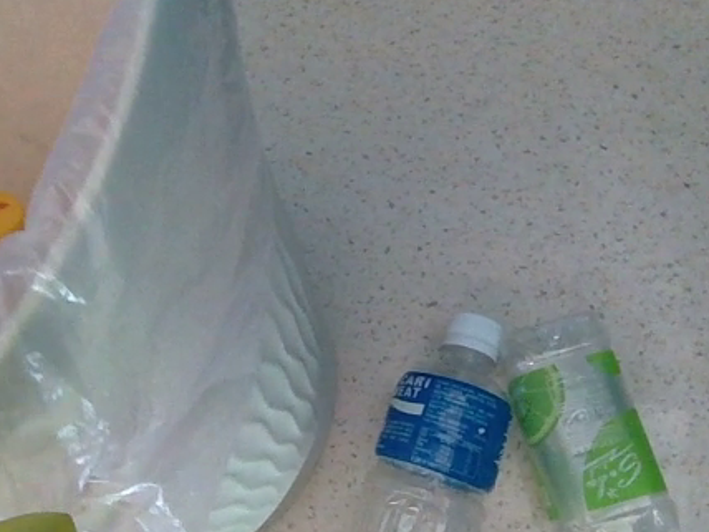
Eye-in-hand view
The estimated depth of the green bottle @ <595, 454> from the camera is 297 mm.
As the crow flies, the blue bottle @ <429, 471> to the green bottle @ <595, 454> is 79 mm.
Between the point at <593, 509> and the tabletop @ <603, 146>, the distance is 241 mm.
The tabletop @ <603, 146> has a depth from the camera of 425 mm.
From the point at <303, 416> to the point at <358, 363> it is 101 mm.
